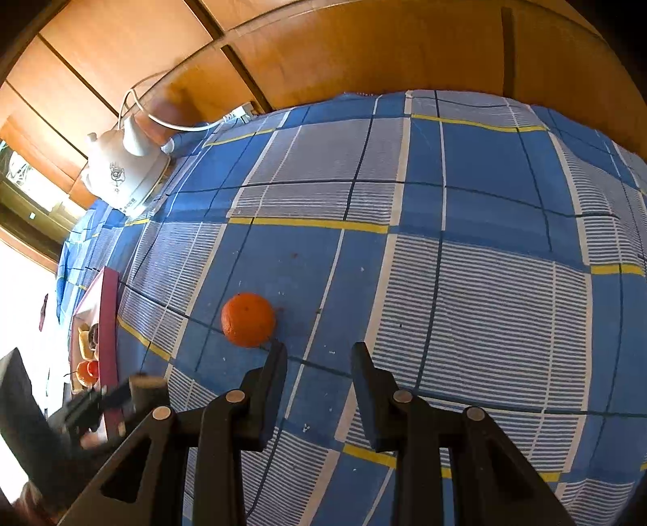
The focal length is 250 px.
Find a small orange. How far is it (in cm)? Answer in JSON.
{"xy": [248, 320], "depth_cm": 15.7}
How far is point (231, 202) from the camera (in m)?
0.26
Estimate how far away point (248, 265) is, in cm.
21.4
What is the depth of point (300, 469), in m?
0.13
